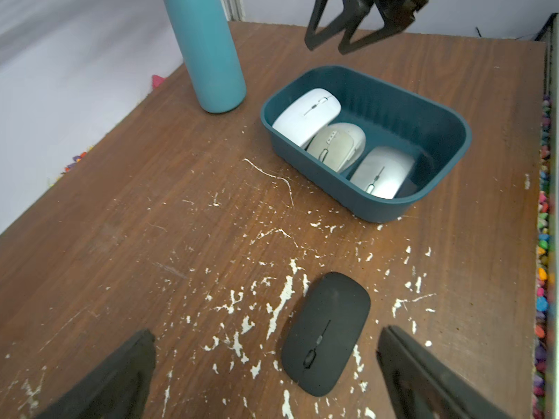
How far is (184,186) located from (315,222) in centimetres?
21.5

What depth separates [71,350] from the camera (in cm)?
26.5

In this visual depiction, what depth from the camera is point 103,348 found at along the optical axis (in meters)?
0.26

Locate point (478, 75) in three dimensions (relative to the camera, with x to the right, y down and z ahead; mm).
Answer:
(334, -213, 424)

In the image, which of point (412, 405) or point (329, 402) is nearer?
point (412, 405)

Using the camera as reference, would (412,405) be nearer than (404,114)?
Yes

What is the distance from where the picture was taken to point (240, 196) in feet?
1.14

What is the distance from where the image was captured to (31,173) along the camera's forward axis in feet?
1.32

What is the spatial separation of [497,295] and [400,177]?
14.6cm

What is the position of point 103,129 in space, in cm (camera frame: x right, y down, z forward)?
(-38.8, -16.7, 48.6)

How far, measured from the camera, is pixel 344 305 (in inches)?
9.54

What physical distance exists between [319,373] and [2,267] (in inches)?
19.01

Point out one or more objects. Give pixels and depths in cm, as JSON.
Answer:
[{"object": "silver mouse", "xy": [381, 170], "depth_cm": 31.1}]

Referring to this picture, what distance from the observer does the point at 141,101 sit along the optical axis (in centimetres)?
51.4

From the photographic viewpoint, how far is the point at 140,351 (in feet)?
0.29

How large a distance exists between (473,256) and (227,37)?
1.454 ft

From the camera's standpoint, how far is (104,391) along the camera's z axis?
0.230 feet
